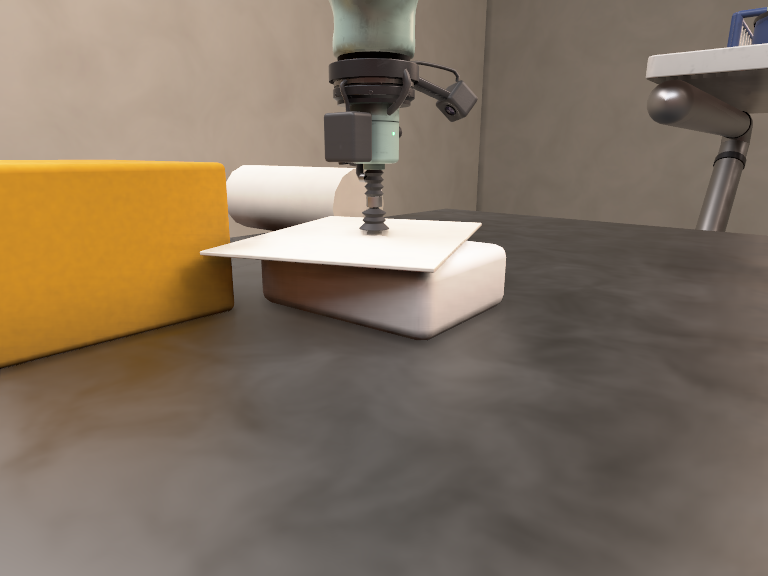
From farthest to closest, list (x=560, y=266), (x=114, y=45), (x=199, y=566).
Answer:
(x=114, y=45)
(x=560, y=266)
(x=199, y=566)

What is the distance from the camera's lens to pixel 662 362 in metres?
0.30

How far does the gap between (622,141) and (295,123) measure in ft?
9.16

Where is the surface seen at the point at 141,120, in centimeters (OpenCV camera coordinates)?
(-124.2, -85.8, 263.0)

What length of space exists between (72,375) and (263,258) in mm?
124

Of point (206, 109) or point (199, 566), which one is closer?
point (199, 566)

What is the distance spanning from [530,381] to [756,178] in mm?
4543

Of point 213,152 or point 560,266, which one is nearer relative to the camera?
point 560,266

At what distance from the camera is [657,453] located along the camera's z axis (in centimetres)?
20.7

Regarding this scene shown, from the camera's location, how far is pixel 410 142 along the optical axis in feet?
14.24

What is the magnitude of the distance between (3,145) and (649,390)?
2715 millimetres

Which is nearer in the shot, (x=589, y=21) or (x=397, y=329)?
(x=397, y=329)

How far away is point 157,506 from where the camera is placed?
174 millimetres

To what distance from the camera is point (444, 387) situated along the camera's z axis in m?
0.27

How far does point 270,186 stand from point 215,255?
407mm

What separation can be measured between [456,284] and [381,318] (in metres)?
0.05

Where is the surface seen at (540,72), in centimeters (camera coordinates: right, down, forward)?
(143.1, -197.0, 469.3)

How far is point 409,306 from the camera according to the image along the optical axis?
12.62 inches

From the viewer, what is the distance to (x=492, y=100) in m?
5.04

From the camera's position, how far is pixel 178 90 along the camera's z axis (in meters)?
2.75

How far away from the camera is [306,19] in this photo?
331.1 cm

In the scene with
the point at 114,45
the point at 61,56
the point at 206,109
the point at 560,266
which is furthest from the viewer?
the point at 206,109

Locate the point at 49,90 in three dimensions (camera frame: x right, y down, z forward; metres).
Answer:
(-1.501, -0.886, 2.303)
